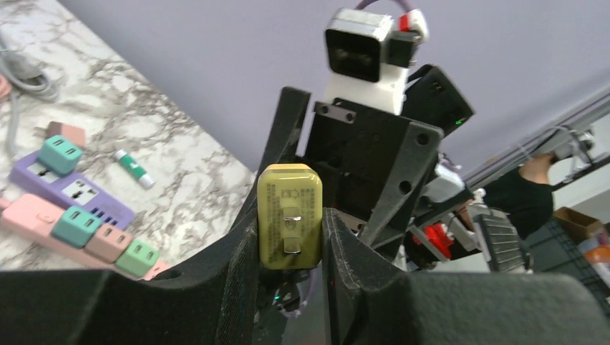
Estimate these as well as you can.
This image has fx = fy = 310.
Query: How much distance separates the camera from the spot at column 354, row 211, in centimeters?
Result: 24.3
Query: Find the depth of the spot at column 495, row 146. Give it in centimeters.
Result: 73.1
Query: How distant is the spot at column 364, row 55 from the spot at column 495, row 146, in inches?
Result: 25.9
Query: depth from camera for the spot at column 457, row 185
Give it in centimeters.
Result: 49.2
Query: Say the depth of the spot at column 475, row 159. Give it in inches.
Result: 29.8
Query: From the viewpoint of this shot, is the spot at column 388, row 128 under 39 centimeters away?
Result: yep
